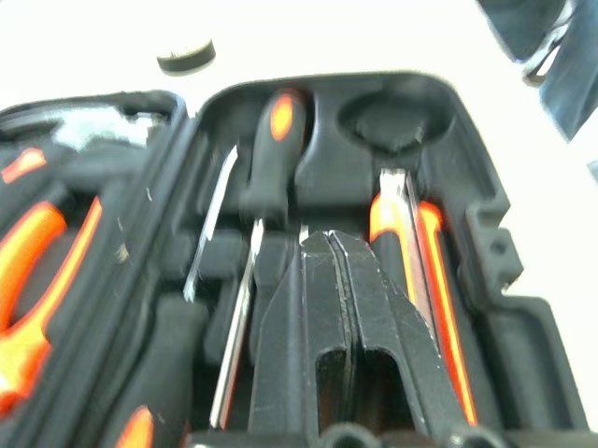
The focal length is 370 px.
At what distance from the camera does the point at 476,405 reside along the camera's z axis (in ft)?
0.334

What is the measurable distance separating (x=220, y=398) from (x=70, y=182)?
5.67 inches

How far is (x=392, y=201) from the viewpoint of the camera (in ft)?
0.502

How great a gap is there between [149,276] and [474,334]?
0.120m

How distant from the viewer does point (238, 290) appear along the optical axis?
0.140 meters

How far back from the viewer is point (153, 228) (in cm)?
15.4

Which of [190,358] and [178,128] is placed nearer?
[190,358]

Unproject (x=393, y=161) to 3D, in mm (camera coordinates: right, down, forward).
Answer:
(45, -30, 176)

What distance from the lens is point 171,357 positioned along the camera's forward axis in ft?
0.401

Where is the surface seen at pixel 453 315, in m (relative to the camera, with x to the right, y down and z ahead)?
(0.050, 0.030, 0.119)

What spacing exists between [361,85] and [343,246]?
0.148 meters

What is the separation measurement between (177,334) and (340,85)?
0.154 metres

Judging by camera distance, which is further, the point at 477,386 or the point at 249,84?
the point at 249,84

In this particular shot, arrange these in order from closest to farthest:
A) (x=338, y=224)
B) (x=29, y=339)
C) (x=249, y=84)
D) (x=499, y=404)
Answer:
(x=499, y=404)
(x=29, y=339)
(x=338, y=224)
(x=249, y=84)

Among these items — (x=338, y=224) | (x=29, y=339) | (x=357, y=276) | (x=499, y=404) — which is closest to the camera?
(x=357, y=276)

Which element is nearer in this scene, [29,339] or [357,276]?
[357,276]

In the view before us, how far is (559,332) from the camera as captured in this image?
10.5 centimetres

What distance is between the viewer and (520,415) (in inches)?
3.88

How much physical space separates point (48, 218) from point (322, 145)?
138 millimetres

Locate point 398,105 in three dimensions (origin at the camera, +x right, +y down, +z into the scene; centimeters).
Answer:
(5.4, -6.5, 20.0)

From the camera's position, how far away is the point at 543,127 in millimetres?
189

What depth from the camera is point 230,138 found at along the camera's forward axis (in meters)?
0.207

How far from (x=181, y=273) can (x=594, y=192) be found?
0.180 metres
